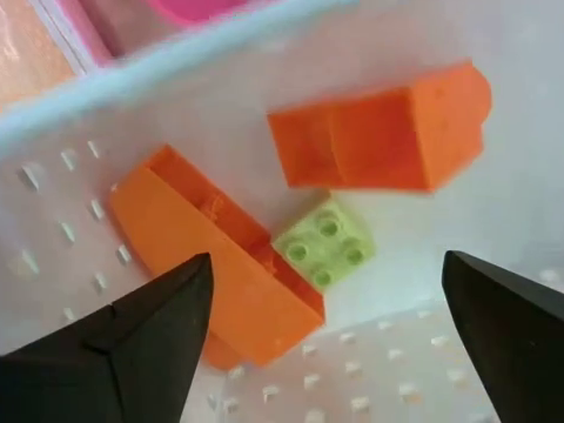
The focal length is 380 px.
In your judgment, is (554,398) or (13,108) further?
(13,108)

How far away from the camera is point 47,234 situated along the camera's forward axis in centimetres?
18.4

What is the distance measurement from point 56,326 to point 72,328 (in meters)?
0.162

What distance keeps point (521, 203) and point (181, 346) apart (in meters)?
0.160

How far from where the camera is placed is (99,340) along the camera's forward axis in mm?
63

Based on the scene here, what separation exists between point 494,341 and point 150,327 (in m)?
0.072

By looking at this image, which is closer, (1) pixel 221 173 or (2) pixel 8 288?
(1) pixel 221 173

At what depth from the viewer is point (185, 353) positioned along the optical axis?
0.284 ft

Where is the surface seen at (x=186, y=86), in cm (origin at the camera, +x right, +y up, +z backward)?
(-3.9, 5.1, -15.8)

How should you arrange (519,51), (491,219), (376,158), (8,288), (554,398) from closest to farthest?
(554,398)
(376,158)
(519,51)
(491,219)
(8,288)

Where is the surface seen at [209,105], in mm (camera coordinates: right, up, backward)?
(-30, 44, -160)

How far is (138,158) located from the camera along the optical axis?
168mm

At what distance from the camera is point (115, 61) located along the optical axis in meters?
0.153

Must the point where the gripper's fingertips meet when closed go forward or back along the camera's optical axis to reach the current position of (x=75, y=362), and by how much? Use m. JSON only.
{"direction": "back", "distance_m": 0.053}

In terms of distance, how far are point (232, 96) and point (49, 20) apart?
0.066 m

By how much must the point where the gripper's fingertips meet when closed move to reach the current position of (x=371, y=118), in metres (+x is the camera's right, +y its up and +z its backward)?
(0.012, 0.048, -0.012)

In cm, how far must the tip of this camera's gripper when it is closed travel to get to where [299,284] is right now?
5.4

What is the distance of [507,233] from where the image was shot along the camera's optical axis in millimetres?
174

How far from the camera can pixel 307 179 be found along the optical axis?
0.153m

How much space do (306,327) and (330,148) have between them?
74 millimetres

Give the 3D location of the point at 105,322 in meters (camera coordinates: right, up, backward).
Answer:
(-0.031, -0.020, -0.069)

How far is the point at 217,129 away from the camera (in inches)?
6.41

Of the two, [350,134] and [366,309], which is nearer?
[350,134]

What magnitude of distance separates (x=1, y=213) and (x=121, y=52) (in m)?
0.095

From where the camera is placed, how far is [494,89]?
153 mm

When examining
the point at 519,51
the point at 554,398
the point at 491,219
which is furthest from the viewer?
the point at 491,219

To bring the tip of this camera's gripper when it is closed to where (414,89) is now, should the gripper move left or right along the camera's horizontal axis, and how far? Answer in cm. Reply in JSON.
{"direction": "right", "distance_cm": 2.2}
